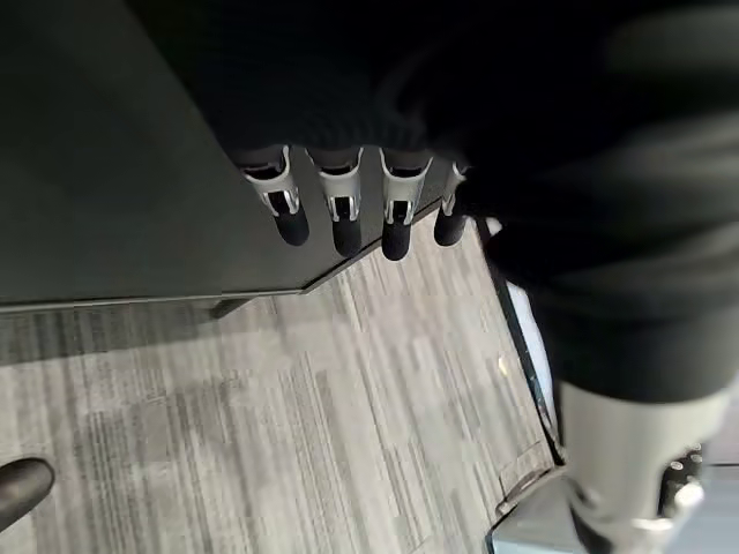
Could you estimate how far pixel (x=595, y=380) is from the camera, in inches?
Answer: Its depth is about 3.1in.
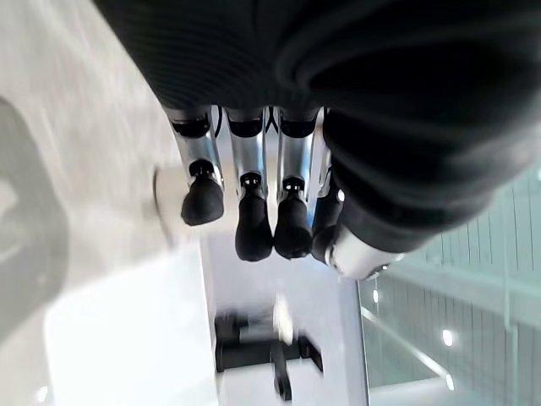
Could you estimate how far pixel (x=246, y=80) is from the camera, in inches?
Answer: Its depth is about 2.7in.
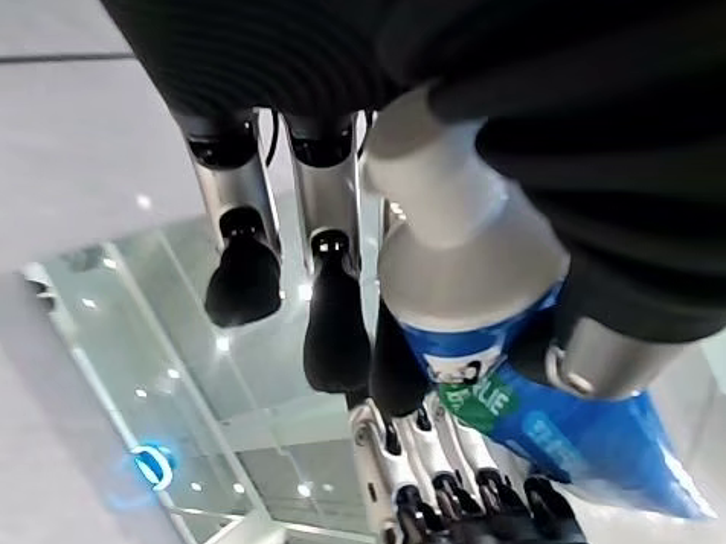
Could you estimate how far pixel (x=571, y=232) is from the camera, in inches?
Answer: Its depth is about 2.7in.
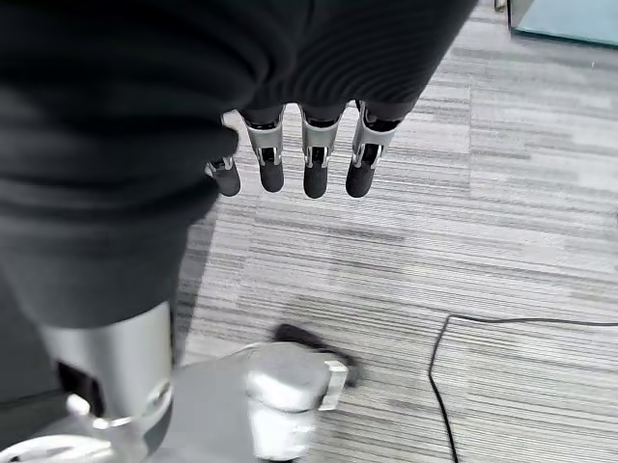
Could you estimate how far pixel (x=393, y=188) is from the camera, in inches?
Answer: Its depth is about 27.0in.
